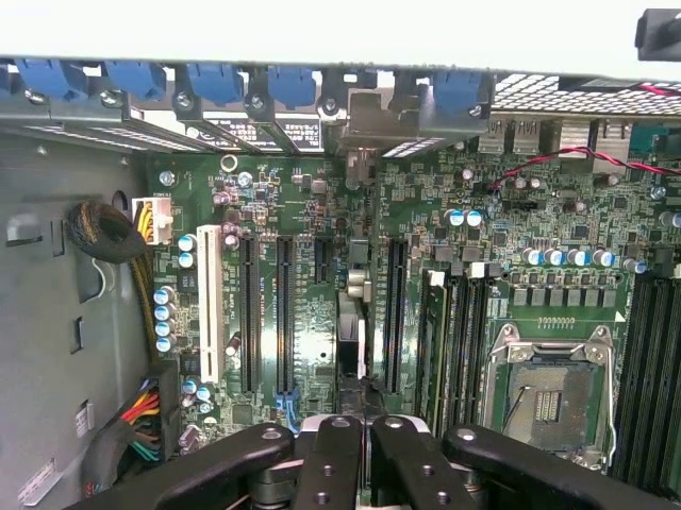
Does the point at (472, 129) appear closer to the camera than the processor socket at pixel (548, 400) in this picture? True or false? true
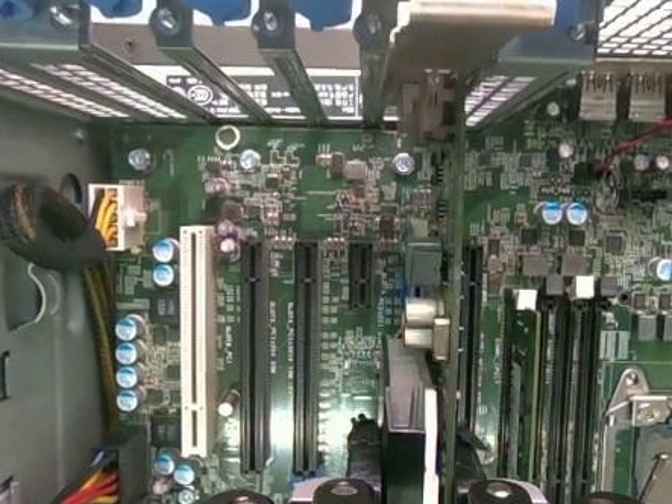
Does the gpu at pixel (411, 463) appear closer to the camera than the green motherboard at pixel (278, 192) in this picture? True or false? true
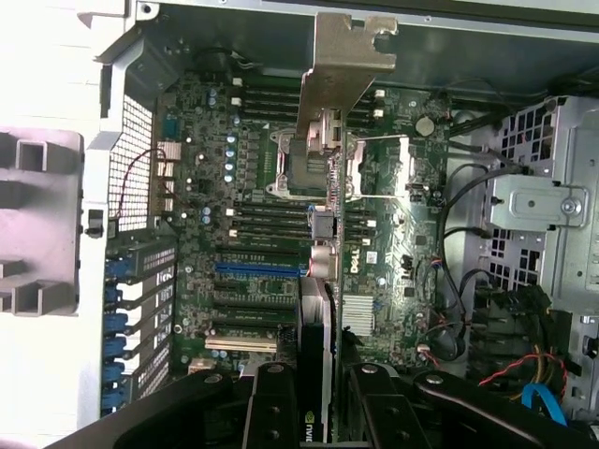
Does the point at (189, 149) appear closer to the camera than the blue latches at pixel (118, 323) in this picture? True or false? false
